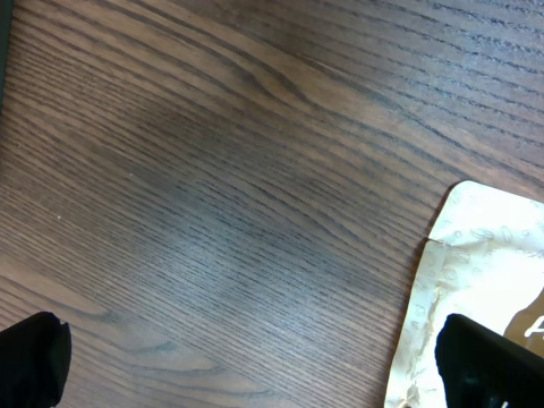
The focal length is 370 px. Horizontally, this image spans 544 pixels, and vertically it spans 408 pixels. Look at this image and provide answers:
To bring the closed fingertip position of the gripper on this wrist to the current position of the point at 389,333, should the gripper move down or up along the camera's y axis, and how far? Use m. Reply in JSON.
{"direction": "down", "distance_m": 0.029}

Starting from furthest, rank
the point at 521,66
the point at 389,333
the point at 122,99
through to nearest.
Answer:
the point at 389,333 > the point at 122,99 > the point at 521,66

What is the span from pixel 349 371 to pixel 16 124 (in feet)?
0.689

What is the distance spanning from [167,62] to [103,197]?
2.92 inches

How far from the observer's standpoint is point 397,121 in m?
0.150

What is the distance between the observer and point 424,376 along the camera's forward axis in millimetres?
177

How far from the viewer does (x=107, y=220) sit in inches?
7.18

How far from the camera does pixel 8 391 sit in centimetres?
7.0

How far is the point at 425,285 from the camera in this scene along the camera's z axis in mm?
168

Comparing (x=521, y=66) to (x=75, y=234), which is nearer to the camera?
(x=521, y=66)

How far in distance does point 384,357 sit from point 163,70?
0.172 metres

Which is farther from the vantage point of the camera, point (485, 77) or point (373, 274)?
point (373, 274)

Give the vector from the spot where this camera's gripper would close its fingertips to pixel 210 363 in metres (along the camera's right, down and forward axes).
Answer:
(-0.026, 0.056, 0.111)

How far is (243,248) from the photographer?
0.178 metres

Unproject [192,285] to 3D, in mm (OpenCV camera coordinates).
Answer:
(-42, 42, 189)

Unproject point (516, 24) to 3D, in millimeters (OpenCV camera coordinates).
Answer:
(85, -63, 135)

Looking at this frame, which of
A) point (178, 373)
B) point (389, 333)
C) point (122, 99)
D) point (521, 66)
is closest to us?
point (521, 66)

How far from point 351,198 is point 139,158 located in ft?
0.323

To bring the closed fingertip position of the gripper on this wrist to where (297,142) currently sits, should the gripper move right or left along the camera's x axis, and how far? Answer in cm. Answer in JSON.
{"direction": "right", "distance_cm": 2.0}

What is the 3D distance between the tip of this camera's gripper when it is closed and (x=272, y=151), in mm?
87

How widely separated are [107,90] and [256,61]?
0.226 feet

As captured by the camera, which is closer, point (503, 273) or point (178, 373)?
point (503, 273)

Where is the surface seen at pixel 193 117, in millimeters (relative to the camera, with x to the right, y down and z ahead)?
(-35, -38, 159)

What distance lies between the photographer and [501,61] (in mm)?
139

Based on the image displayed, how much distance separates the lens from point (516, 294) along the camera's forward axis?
0.518 feet

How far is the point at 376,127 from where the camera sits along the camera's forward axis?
152 millimetres

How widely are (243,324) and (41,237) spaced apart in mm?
120
